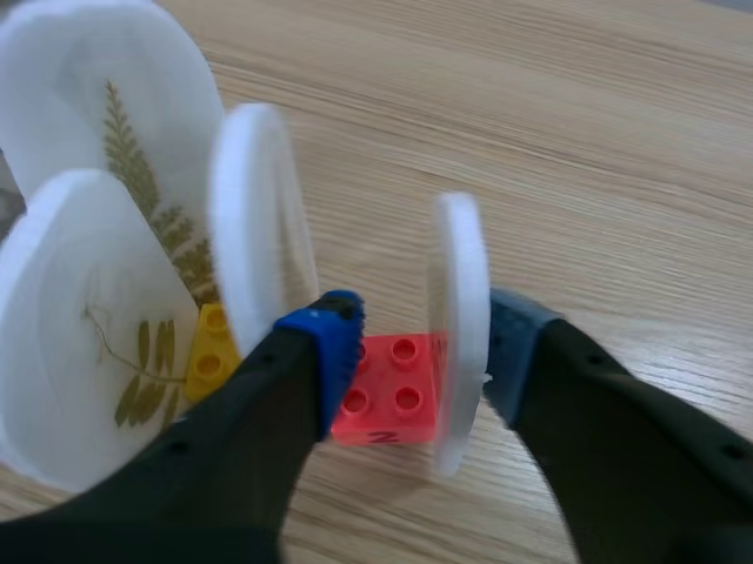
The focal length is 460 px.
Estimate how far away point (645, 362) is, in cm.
18.4
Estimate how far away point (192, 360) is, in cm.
14.3
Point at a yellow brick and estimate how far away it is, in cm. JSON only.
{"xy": [211, 353], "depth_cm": 14.4}
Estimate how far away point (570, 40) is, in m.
0.294
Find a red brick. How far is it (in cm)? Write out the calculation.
Position in the image: (394, 391)
Opposite edges: (385, 335), (385, 442)
Apparent size = 442 - 335 = 107 px
Physical size: about 3.6 cm
Distance from the camera = focal length * physical size / apparent size = 460 * 3.6 / 107 = 15.5 cm
